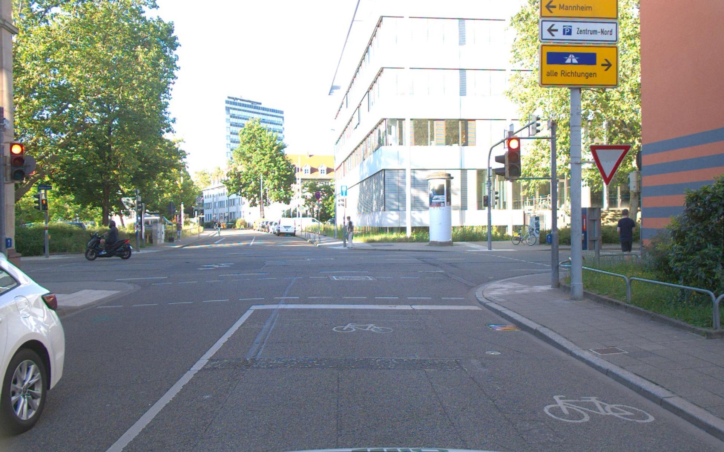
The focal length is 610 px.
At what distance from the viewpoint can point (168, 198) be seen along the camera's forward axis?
59057 mm

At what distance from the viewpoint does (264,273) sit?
59.6ft

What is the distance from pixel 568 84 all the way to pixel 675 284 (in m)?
3.86

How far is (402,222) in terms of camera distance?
155 feet

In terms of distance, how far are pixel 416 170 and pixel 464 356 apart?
4058cm

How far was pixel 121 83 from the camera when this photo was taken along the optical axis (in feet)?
106

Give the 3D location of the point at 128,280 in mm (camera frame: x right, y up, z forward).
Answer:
(-6860, -1600, 17435)

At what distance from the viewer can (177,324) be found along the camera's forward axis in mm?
9674

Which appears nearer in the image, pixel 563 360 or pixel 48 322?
pixel 48 322

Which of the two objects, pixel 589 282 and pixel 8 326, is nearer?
pixel 8 326

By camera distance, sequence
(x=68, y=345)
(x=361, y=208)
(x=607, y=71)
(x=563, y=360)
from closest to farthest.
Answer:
1. (x=68, y=345)
2. (x=563, y=360)
3. (x=607, y=71)
4. (x=361, y=208)

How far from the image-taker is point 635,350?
7270 millimetres

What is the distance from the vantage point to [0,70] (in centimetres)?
1402

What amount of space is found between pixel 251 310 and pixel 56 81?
23.7 meters

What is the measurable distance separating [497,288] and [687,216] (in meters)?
5.51

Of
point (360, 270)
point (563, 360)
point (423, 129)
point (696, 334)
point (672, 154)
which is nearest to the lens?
point (563, 360)

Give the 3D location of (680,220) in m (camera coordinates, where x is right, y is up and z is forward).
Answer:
(4.92, 0.02, 9.57)

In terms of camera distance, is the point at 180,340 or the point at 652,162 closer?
the point at 180,340

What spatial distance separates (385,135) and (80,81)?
75.3 ft

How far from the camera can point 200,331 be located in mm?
8949

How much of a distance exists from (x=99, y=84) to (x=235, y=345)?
95.2 ft

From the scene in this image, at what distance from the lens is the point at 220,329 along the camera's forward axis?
9068 mm

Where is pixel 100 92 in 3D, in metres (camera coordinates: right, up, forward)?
(-14.41, 6.66, 32.78)
